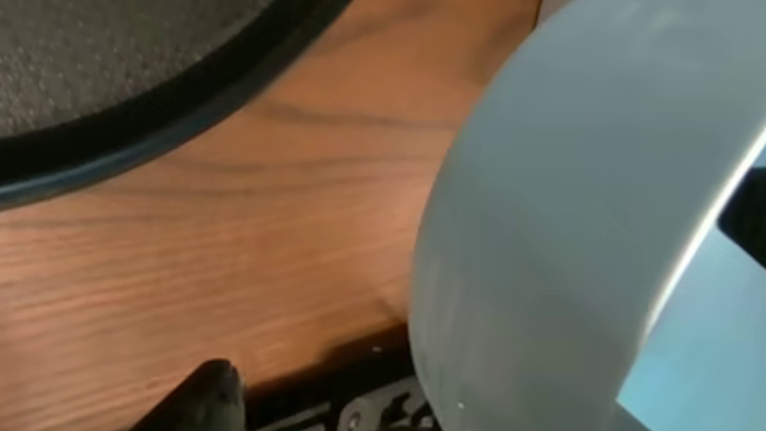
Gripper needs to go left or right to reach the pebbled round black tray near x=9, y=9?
Left.

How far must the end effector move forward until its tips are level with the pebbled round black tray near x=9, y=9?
0.130 m.

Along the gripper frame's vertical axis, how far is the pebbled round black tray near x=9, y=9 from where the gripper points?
0.022 m up.

